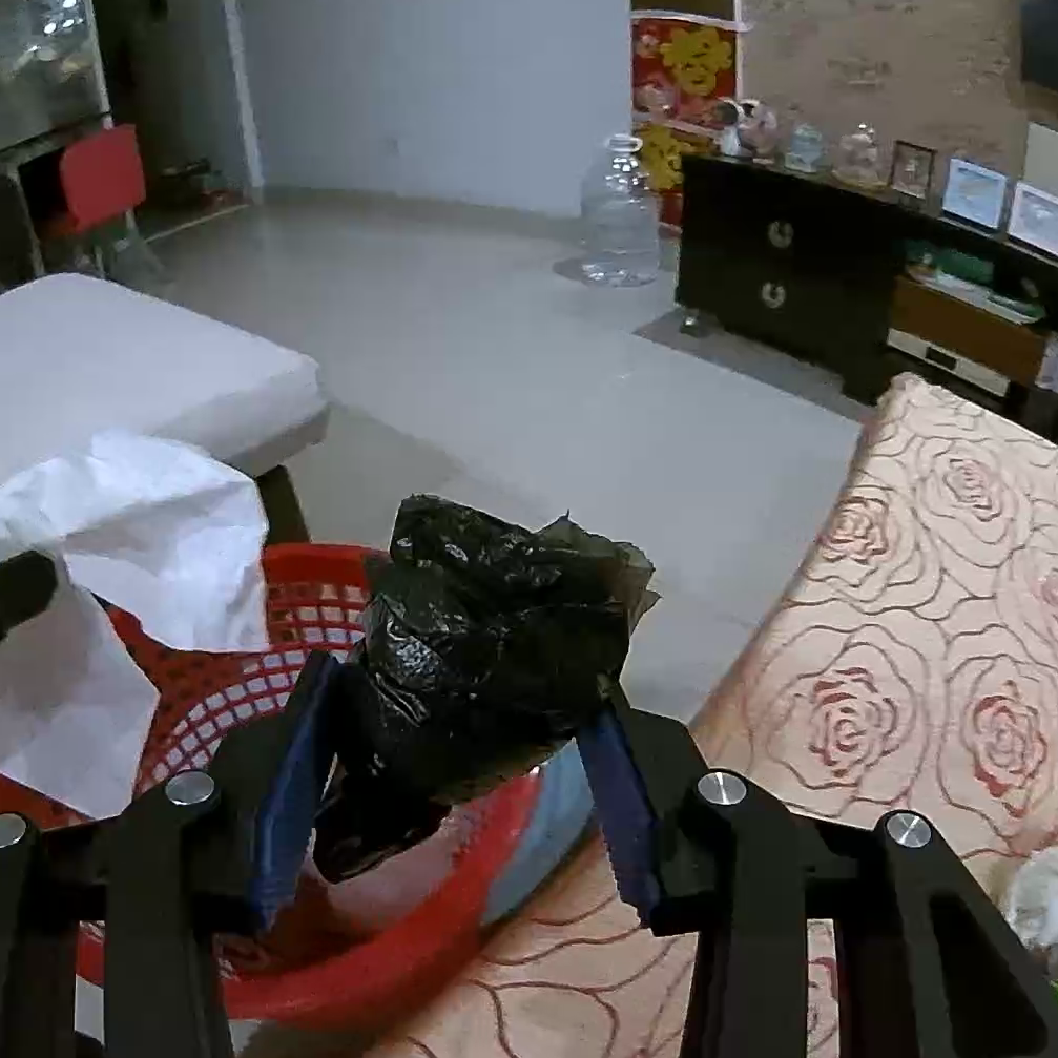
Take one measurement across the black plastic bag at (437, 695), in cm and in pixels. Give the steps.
Physical size ≈ 3.9 cm
Opposite edges: (348, 677), (581, 726)
Apparent size = √((581 − 348)² + (726 − 677)²) = 238 px
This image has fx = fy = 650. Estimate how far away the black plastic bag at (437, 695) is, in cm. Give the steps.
Depth = focal length × physical size ÷ apparent size = 650 × 3.9 ÷ 238 = 10.7 cm
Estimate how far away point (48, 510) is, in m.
0.161
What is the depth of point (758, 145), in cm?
115.7
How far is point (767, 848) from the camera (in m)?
0.062
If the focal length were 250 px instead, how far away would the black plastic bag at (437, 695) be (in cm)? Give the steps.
Depth = focal length × physical size ÷ apparent size = 250 × 3.9 ÷ 238 = 4.1 cm
